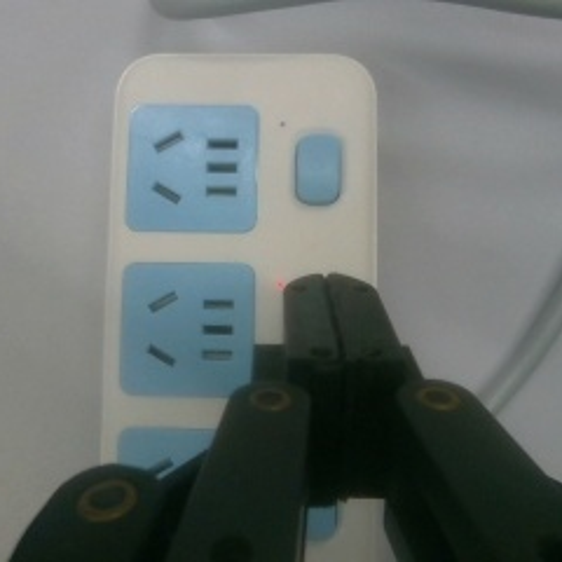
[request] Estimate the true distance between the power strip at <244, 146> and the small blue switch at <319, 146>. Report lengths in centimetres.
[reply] ~2.0 cm
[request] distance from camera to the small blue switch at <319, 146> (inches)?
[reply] ~5.2 in
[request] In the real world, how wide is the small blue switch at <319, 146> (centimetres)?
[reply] ~1.2 cm
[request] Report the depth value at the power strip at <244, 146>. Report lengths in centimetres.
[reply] ~13.4 cm
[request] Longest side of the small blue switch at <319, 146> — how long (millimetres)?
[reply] ~19 mm
